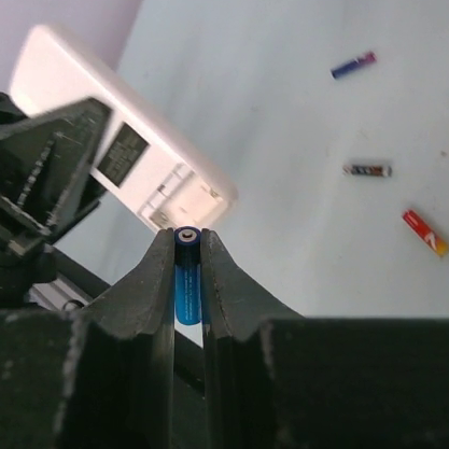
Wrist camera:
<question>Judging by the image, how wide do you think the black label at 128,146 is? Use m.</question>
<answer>0.016m</answer>
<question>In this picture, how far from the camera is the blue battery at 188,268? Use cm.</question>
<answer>13.5cm</answer>
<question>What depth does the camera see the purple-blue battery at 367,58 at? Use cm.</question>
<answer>40.4cm</answer>
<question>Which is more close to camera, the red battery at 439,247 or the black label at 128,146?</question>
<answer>The black label</answer>
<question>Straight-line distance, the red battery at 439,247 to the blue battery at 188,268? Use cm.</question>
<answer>26.1cm</answer>
